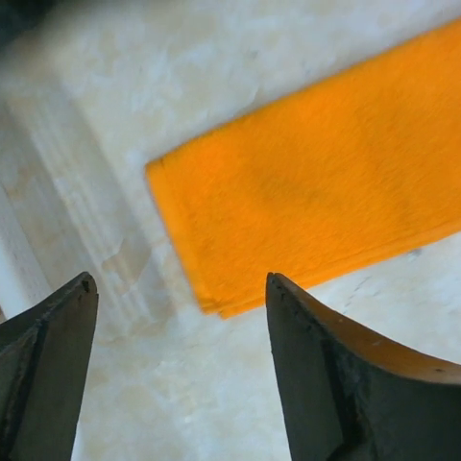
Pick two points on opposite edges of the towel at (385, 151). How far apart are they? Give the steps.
Actual size ≈ 12.6 cm
Edges: (355, 66), (419, 245)
Size in the image = √((419 − 355)² + (245 − 66)²) = 190 px
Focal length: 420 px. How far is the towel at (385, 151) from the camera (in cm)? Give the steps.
Depth = focal length × actual size ÷ size in the image = 420 × 12.6 ÷ 190 = 27.9 cm
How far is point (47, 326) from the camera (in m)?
0.095
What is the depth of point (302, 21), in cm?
28.4
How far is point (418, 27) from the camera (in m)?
0.269
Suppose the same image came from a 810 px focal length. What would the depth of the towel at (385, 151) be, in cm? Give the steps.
Depth = focal length × actual size ÷ size in the image = 810 × 12.6 ÷ 190 = 53.7 cm
